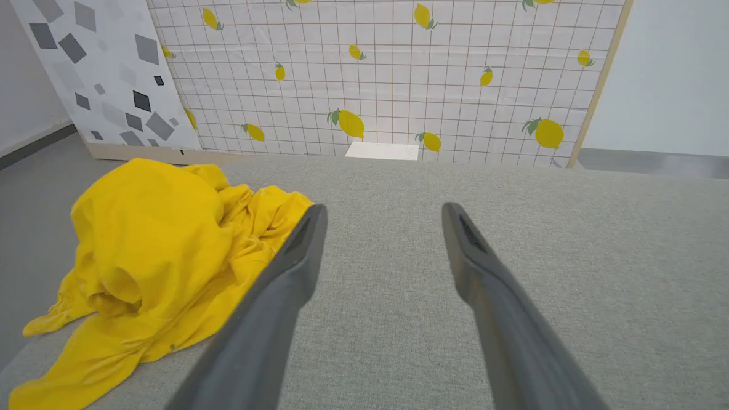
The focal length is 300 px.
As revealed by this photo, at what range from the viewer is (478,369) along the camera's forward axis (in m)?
0.199

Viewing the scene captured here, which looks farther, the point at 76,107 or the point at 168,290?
the point at 76,107

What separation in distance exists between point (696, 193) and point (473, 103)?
1.872 feet

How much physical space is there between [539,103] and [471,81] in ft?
0.650

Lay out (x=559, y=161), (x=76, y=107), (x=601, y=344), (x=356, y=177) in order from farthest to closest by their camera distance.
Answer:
(x=76, y=107) → (x=559, y=161) → (x=356, y=177) → (x=601, y=344)

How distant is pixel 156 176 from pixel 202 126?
93.9 centimetres

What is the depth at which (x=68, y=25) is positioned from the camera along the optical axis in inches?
35.14

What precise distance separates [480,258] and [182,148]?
1.287 m

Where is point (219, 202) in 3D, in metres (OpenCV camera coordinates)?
(-0.124, -0.002, 0.260)

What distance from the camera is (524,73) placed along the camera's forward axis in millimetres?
761

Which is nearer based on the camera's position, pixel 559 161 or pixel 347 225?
pixel 347 225

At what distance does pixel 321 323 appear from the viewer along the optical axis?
23.4 cm

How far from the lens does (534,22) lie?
68.8 cm

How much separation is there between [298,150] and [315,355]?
35.36 inches

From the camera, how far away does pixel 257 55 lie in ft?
2.827

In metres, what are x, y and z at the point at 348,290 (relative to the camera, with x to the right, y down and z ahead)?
(-0.013, 0.071, 0.255)

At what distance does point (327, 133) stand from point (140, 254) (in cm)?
82.5

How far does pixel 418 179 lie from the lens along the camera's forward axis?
0.393 metres

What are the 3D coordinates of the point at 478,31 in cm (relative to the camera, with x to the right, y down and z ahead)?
(28.6, -44.0, 72.3)

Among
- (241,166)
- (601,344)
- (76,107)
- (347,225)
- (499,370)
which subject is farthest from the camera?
(76,107)

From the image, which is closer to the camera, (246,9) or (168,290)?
(168,290)

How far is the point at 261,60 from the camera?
2.851ft

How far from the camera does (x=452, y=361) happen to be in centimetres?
20.5
